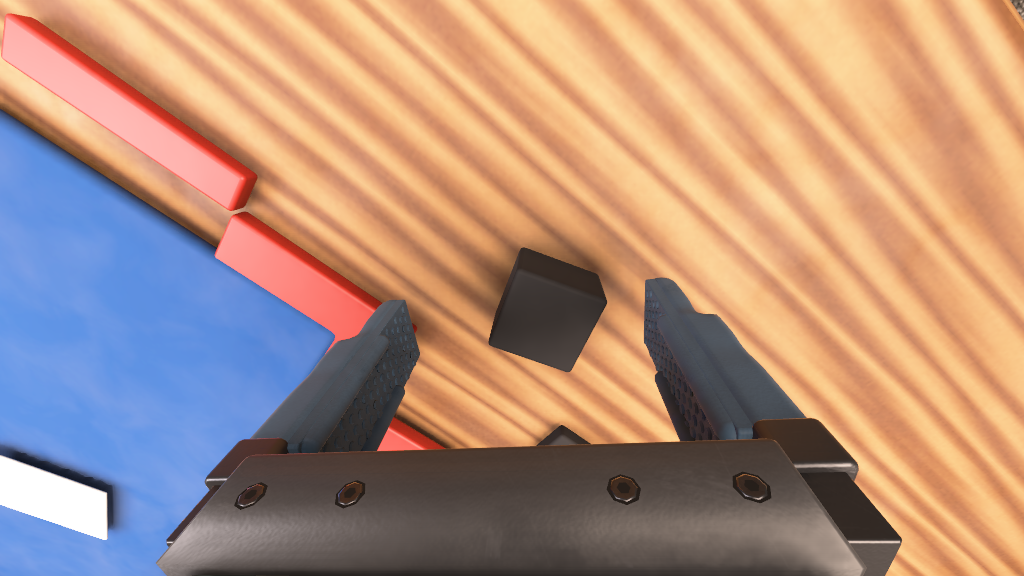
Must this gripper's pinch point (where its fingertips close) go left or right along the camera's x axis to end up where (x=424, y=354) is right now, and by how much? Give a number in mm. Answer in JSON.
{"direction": "left", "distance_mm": 54}

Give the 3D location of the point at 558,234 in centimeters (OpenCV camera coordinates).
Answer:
(2.1, -2.5, 17.2)

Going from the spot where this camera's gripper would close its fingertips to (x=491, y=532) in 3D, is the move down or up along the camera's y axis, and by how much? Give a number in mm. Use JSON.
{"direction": "down", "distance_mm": 21}

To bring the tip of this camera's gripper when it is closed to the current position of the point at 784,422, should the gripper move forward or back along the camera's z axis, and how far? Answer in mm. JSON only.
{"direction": "back", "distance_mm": 81}

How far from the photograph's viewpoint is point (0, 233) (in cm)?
18.1

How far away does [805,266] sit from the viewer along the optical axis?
0.169 meters

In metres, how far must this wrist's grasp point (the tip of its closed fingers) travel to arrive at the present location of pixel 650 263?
0.068

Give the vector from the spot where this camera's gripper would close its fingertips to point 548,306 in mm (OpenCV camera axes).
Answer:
(10, -5, 1)

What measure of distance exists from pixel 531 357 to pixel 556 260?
4.6 centimetres

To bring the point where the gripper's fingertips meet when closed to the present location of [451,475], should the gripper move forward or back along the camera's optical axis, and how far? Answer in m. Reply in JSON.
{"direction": "back", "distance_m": 0.092}

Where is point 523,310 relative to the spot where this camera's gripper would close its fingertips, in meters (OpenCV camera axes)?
(0.000, -0.004, 0.003)

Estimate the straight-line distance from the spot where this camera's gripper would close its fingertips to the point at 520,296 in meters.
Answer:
0.010

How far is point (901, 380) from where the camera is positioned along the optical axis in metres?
0.189

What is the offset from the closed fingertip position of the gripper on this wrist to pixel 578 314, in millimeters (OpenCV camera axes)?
(22, -2, 1)

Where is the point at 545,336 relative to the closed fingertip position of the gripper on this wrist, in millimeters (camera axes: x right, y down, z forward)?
(9, 8, 7)

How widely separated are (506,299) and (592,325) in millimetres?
38

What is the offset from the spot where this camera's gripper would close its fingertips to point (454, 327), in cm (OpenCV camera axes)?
(-3.6, 0.8, 4.4)

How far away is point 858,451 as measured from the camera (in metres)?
0.210

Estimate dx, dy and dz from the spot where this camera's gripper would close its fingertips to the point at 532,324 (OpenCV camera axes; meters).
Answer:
(0.004, 0.003, 0.005)

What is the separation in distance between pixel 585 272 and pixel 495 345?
0.175ft
